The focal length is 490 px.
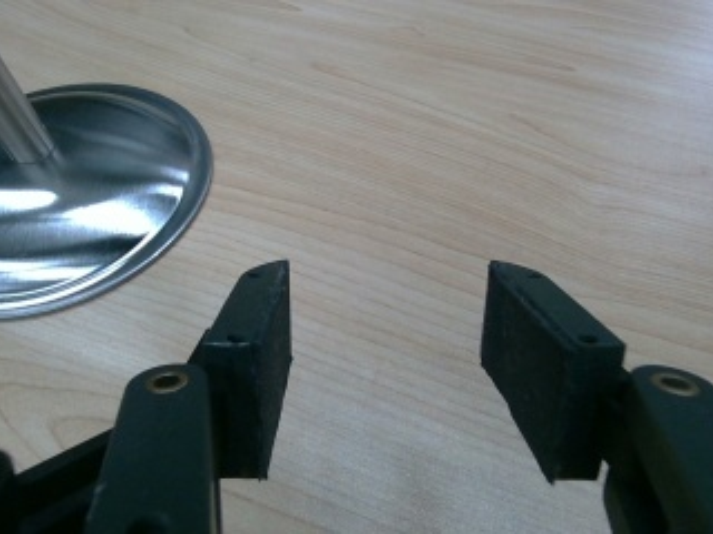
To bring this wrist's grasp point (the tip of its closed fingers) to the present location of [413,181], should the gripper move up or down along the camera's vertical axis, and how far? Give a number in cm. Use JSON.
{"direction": "up", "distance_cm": 4.7}

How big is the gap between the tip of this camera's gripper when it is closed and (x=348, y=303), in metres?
0.08

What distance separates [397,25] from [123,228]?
0.21 metres

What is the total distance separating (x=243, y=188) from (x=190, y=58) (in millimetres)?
113

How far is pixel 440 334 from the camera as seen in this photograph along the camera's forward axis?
7.20 inches

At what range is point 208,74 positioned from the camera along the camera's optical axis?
27.3 cm

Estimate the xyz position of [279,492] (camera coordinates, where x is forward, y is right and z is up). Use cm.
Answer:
(15.0, -2.4, -7.1)

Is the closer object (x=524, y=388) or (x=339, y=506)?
(x=524, y=388)

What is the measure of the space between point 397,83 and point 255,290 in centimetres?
21.6

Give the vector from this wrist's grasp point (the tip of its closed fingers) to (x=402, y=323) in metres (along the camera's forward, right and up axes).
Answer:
(0.073, 0.011, -0.015)

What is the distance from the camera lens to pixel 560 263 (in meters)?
0.20

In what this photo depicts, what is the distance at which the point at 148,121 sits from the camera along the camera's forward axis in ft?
0.79

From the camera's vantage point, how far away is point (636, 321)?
188mm

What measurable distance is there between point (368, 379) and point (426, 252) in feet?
0.20

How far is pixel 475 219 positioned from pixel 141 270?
0.14 meters

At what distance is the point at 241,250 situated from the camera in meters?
0.20

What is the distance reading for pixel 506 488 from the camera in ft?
0.50

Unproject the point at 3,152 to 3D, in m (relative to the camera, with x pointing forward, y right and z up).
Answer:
(0.216, -0.162, 0.053)

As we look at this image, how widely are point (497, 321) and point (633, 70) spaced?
26.0 cm

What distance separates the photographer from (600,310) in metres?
0.19

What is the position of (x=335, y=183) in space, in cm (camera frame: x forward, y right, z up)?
(22.6, -1.0, 3.9)

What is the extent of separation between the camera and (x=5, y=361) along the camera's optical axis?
0.17m

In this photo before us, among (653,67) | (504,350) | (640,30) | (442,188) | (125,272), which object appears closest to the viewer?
(504,350)

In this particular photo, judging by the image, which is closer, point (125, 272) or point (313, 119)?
point (125, 272)

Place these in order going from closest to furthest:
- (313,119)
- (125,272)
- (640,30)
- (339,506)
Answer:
(339,506)
(125,272)
(313,119)
(640,30)

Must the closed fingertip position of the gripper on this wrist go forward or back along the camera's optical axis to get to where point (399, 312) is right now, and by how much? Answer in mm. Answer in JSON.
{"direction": "forward", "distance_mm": 75}

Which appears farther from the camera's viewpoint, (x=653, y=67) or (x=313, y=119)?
(x=653, y=67)
